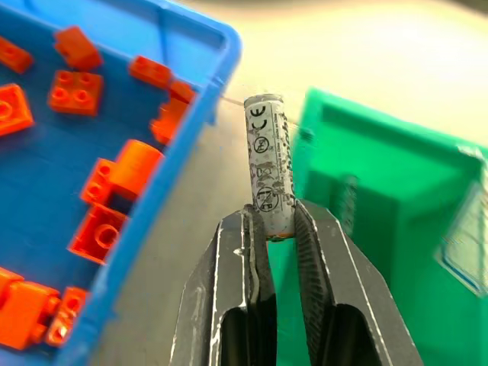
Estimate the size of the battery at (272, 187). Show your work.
True size ≈ 4.8 cm
Edge pixels: (263, 94), (278, 239)
Size in pixels = √((278 - 263)² + (239 - 94)²) = 146 px
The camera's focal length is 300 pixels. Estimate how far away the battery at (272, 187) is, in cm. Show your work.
Distance from the camera = focal length × true size / size in pixels = 300 × 4.8 / 146 = 9.9 cm
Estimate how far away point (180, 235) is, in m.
0.202
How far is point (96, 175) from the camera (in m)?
0.195
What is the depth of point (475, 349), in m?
0.132
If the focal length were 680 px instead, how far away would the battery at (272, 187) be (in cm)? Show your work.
Distance from the camera = focal length × true size / size in pixels = 680 × 4.8 / 146 = 22.4 cm
